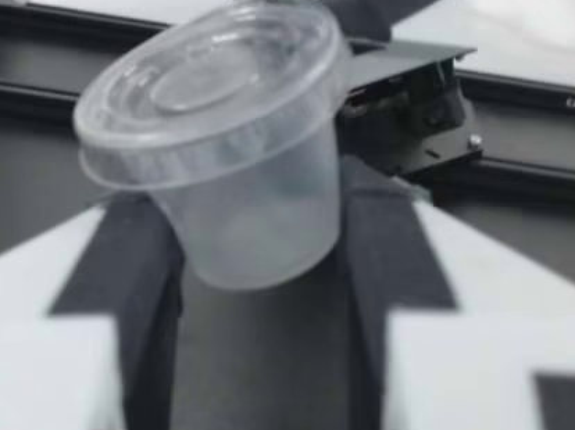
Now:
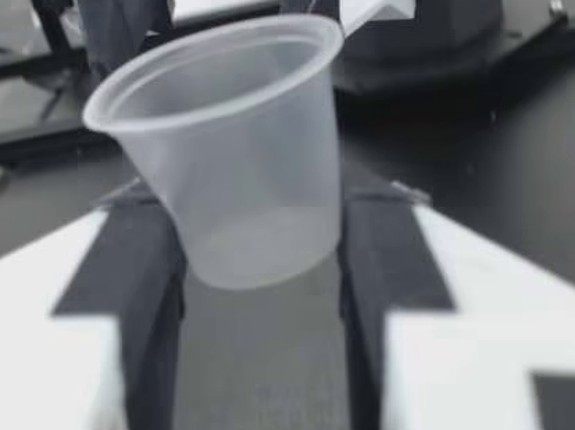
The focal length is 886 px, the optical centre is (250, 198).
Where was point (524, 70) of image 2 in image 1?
[428, 187]
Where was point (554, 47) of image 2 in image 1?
[462, 177]
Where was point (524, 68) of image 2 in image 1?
[429, 186]
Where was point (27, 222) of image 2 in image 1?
out of view
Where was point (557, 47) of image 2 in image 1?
[464, 178]
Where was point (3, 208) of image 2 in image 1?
out of view
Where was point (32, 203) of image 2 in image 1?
out of view
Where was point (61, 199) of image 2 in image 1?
out of view
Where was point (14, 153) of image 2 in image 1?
out of view
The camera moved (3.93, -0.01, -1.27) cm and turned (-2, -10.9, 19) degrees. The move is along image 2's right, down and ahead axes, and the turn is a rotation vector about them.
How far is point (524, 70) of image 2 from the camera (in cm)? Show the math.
Same point in image 1: (428, 187)
Lens distortion: small
Corrected for the turn = (428, 187) rotated by (2, 10.9, -19) degrees = (590, 65)
Disparity in x = 590 - 524 = 66 px
Pixels from centre = 590 - 250 = 340 px
Depth = (focal length * move right - pixels from centre * move ahead) / disparity = (886 * 3.93 - 340 * (-1.27)) / 66 = (3481.98 - (-431.8)) / 66 = 3913.78 / 66 = 59.3 cm
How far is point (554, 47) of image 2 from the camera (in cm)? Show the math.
Same point in image 1: (462, 177)
Lens distortion: small
Corrected for the turn = (462, 177) rotated by (2, 10.9, -19) degrees = (623, 42)
Disparity in x = 623 - 554 = 69 px
Pixels from centre = 623 - 250 = 373 px
Depth = (focal length * move right - pixels from centre * move ahead) / disparity = (886 * 3.93 - 373 * (-1.27)) / 69 = (3481.98 - (-473.71)) / 69 = 3955.69 / 69 = 57.3 cm
